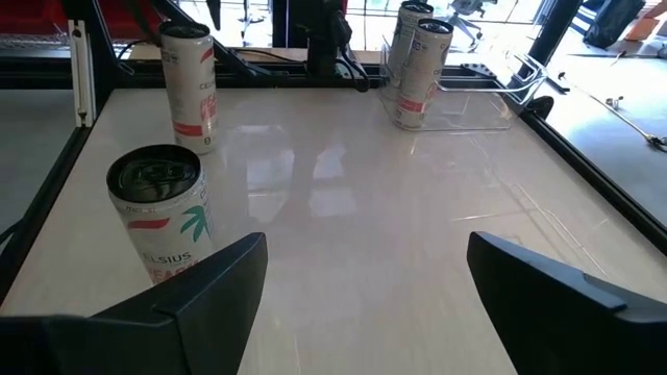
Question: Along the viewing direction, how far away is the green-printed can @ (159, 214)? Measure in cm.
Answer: From where the picture was taken, the green-printed can @ (159, 214) is about 20.4 cm away.

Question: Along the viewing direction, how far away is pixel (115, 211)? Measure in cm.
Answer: From where the picture was taken, pixel (115, 211) is about 38.1 cm away.

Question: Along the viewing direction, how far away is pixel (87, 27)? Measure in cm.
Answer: From where the picture was taken, pixel (87, 27) is about 50.9 cm away.

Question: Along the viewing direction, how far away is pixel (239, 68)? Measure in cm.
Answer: From where the picture was taken, pixel (239, 68) is about 58.9 cm away.

